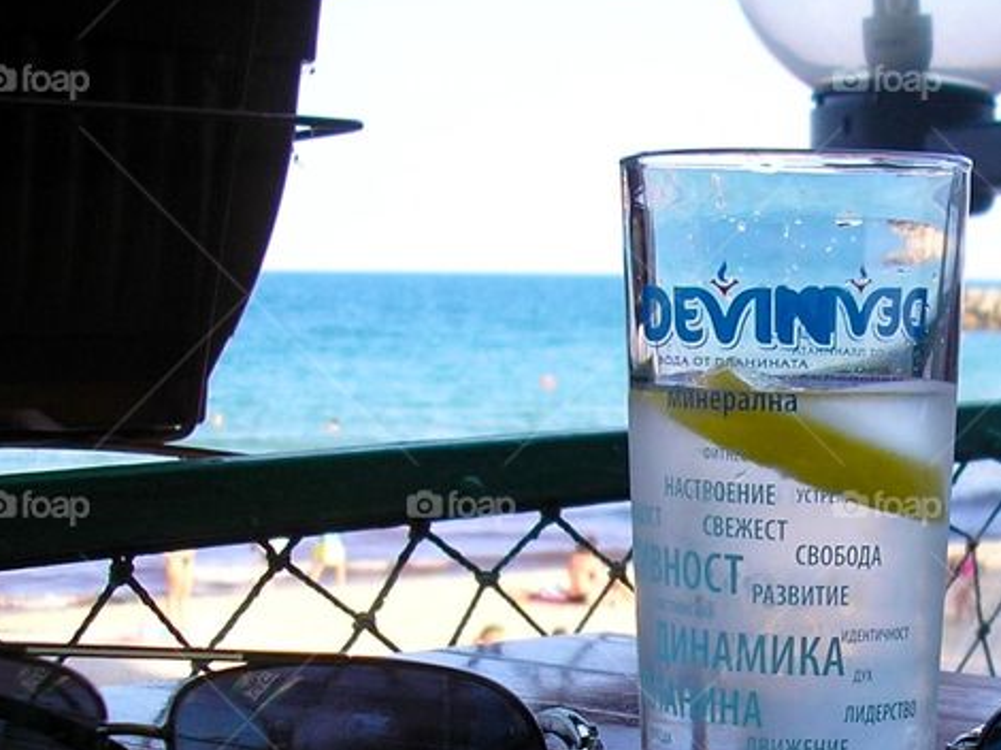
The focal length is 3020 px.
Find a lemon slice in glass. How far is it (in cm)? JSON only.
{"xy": [818, 452], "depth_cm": 46.5}
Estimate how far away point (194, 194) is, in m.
0.535
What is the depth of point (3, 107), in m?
0.505
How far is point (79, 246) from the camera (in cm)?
52.8
